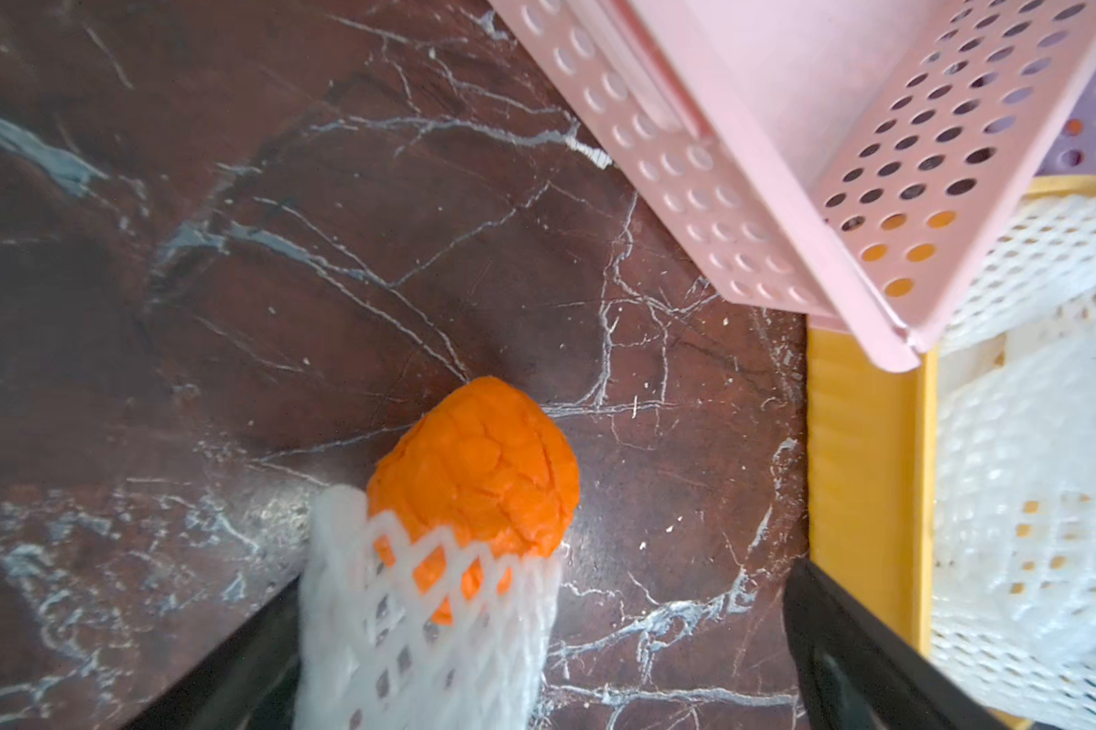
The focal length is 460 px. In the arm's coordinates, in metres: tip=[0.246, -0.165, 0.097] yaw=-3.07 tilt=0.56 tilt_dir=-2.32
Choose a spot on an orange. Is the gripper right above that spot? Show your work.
Orange: pixel (472, 465)
Going straight down, the gripper lands at: (521, 526)
Error right in the picture ≈ -0.010 m
Error up in the picture ≈ 0.015 m
Picture right, in the arm's axes = (cos(yaw), sin(yaw)) = (cos(-3.07), sin(-3.07)) = (-0.997, -0.072)
Picture up, in the arm's axes = (-sin(yaw), cos(yaw)) = (0.072, -0.997)
Move = error right × picture right + error up × picture up = -0.010 × (-0.997, -0.072) + 0.015 × (0.072, -0.997) = (0.011, -0.014) m
Goal = tip + move = (0.246, -0.165) + (0.011, -0.014) = (0.257, -0.179) m
Distance to move = √(0.011² + (-0.014)²) = 0.018 m
Lined up (within 0.02 m)? 0.018 < 0.02, so yes
